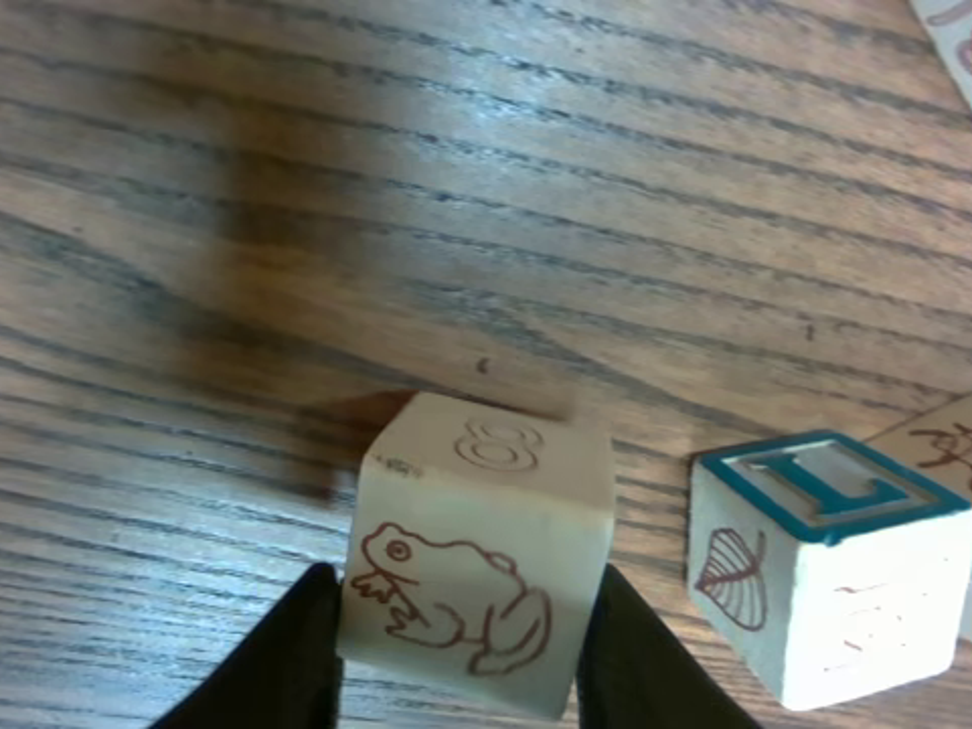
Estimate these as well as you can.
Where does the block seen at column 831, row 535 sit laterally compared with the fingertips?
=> For the block seen at column 831, row 535: 54mm to the right.
